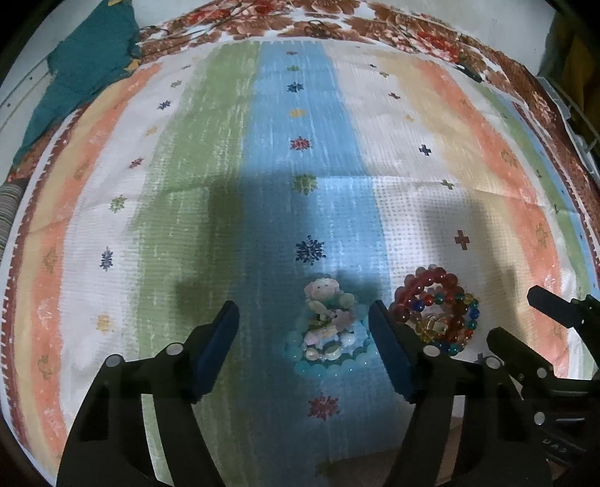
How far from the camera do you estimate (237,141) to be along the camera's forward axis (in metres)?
0.212

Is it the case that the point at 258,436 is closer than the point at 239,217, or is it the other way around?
the point at 258,436

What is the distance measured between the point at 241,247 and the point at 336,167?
4.34 inches

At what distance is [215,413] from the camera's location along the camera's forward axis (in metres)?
0.121

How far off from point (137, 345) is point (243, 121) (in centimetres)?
24.3

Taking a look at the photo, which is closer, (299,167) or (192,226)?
(192,226)

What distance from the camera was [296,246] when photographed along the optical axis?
0.173 metres

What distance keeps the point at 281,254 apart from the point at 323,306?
5.1 cm

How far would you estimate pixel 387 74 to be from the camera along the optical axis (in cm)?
28.9

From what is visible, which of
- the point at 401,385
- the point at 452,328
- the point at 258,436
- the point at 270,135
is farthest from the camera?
the point at 270,135

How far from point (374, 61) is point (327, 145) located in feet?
0.930

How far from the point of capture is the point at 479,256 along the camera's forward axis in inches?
6.88

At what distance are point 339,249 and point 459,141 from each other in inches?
9.51

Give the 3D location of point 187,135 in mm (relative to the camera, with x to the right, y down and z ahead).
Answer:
(-131, -127, 214)

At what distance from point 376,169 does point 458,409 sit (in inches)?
9.16

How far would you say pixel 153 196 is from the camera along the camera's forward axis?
0.182 metres

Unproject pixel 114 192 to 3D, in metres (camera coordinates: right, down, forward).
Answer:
(-0.206, -0.059, 0.181)

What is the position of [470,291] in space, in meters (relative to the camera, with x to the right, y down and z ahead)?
(0.147, 0.039, 0.162)

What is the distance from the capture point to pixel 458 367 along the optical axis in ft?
0.208

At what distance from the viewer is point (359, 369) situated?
143 millimetres

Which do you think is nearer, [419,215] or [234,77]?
[419,215]

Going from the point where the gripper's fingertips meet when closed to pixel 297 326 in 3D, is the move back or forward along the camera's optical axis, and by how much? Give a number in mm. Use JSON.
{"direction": "forward", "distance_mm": 21}

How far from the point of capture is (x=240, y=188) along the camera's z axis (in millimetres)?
189

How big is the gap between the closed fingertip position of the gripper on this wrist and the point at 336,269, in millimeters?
48

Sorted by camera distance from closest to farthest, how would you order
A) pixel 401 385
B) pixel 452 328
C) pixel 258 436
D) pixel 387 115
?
pixel 401 385
pixel 258 436
pixel 452 328
pixel 387 115

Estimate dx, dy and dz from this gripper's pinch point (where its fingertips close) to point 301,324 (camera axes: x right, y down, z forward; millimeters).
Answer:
(-2, 19, 22)

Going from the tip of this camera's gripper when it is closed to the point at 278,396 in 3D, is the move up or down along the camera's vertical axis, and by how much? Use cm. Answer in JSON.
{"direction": "down", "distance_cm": 6.7}
